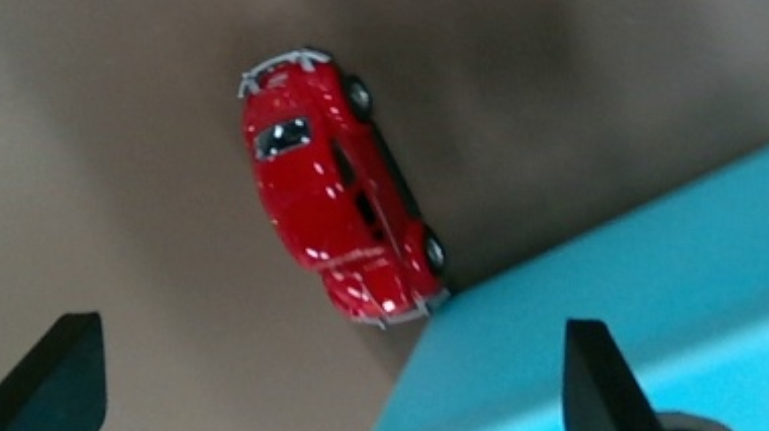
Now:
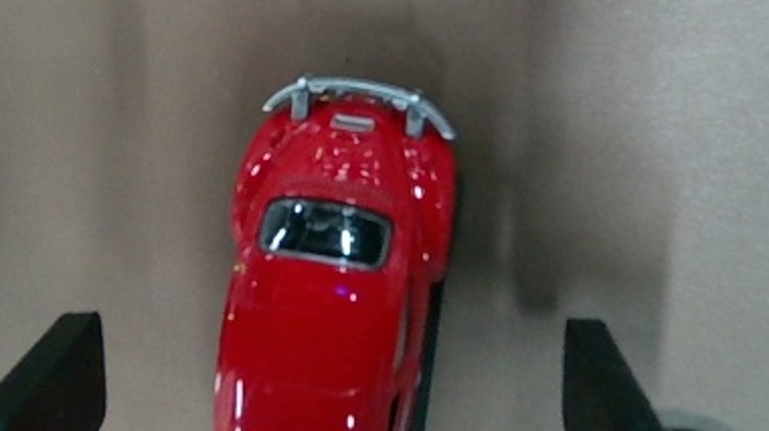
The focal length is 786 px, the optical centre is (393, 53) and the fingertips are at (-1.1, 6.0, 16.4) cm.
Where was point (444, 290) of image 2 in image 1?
[383, 129]
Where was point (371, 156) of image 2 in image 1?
[289, 91]
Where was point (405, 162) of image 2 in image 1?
[306, 85]
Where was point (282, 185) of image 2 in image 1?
[259, 126]
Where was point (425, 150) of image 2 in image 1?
[314, 73]
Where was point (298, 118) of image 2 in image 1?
[255, 92]
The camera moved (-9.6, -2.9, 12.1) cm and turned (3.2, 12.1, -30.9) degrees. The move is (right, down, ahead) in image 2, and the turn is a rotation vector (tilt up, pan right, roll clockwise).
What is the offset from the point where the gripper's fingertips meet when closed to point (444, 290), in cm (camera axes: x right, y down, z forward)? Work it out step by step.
Same point in image 1: (383, 129)
Lens distortion: small
Without the rotation = (383, 129) rotated by (-3.2, -12.1, 30.9) degrees = (170, 113)
Parallax in x = 170 − 444 = -274 px
Pixels from centre = 170 − 393 = -223 px
Depth = (focal length × move right − pixels from centre × move ahead) ÷ parallax = (786 × (-9.6) − (-223) × 12.1) ÷ (-274) = (-7545.6 − (-2698.3)) ÷ (-274) = -4847.3 ÷ (-274) = 17.7 cm
Right of the camera = (x − centre x) × depth ÷ focal length = (444 − 393) × 17.7 ÷ 786 = 1.1 cm
Down from the camera = (y − centre y) × depth ÷ focal length = (290 − 53) × 17.7 ÷ 786 = 5.3 cm
From the fingertips = (right, down, depth) − fingertips = (1.1, 5.3, 17.7) − (-1.1, 6.0, 16.4) = (2.2, -0.7, 1.3) cm
Is that point where the fingertips would close? maybe
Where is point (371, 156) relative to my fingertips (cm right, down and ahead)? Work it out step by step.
Same point in image 1: (289, 91)
Lens distortion: small
Without the rotation = (289, 91) rotated by (-3.2, -12.1, 30.9) degrees = (103, 29)
Parallax in x = 103 − 371 = -268 px
Pixels from centre = 103 − 393 = -290 px
Depth = (focal length × move right − pixels from centre × move ahead) ÷ parallax = (786 × (-9.6) − (-290) × 12.1) ÷ (-268) = (-7545.6 − (-3509)) ÷ (-268) = -4036.6 ÷ (-268) = 15.1 cm
Right of the camera = (x − centre x) × depth ÷ focal length = (371 − 393) × 15.1 ÷ 786 = -0.4 cm
Down from the camera = (y − centre y) × depth ÷ focal length = (156 − 53) × 15.1 ÷ 786 = 2.0 cm
From the fingertips = (right, down, depth) − fingertips = (-0.4, 2.0, 15.1) − (-1.1, 6.0, 16.4) = (0.7, -4.0, -1.3) cm
Is that point where the fingertips would close? no
